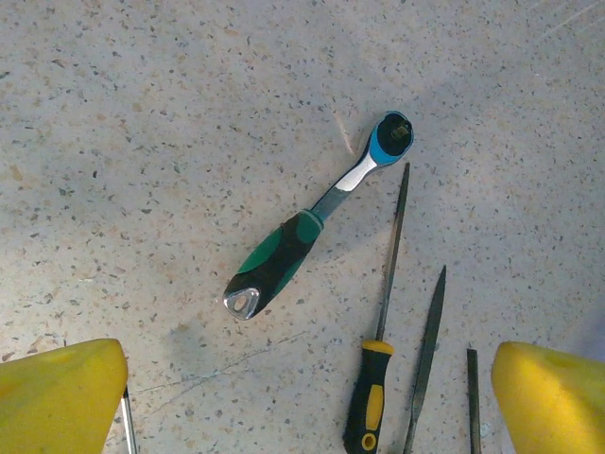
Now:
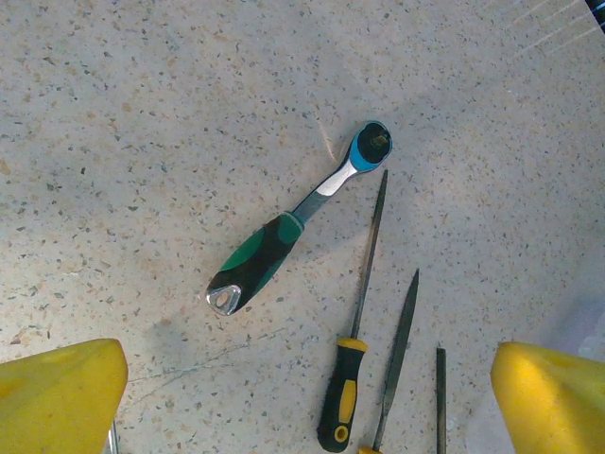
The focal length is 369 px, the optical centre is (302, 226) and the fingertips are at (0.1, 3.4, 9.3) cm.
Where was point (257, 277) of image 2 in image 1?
[276, 279]
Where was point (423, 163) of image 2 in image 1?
[446, 154]
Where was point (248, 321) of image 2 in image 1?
[267, 324]
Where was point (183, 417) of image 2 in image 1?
[204, 426]
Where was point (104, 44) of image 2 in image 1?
[112, 44]
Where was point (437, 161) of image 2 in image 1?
[461, 151]
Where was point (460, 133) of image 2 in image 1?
[486, 121]
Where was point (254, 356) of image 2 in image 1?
[275, 361]
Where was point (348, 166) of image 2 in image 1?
[368, 160]
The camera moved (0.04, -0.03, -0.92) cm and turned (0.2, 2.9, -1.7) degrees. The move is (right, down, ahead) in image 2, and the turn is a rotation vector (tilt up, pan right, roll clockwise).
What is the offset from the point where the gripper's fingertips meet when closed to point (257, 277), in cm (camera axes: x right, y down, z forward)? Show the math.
Same point in image 1: (276, 279)
Lens distortion: small
With the camera's turn undone = (276, 279) rotated by (-0.2, -2.9, 1.7) degrees = (256, 280)
Disparity in y = 280 − 277 = 3 px, too small to triangulate
Depth by eye ≈ 18.6 cm
Right of the camera = (x − centre x) × depth ÷ focal length = (257 − 302) × 18.6 ÷ 369 = -2.3 cm
Down from the camera = (y − centre y) × depth ÷ focal length = (277 − 226) × 18.6 ÷ 369 = 2.6 cm
From the fingertips = (right, down, depth) − fingertips = (-2.3, 2.6, 18.6) − (0.1, 3.4, 9.3) = (-2.4, -0.8, 9.3) cm
Is that point where the fingertips would close? no
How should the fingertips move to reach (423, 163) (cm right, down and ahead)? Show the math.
Same point in image 1: (446, 154)
Lens distortion: small
With the camera's turn undone = (446, 154) rotated by (-0.2, -2.9, 1.7) degrees = (427, 161)
Disparity in x = 427 − 423 = 4 px, too small to triangulate
Depth by eye ≈ 26.3 cm
Right of the camera = (x − centre x) × depth ÷ focal length = (423 − 302) × 26.3 ÷ 369 = 8.6 cm
Down from the camera = (y − centre y) × depth ÷ focal length = (163 − 226) × 26.3 ÷ 369 = -4.5 cm
From the fingertips = (right, down, depth) − fingertips = (8.6, -4.5, 26.3) − (0.1, 3.4, 9.3) = (8.5, -7.9, 17.0) cm
Is that point where the fingertips would close? no
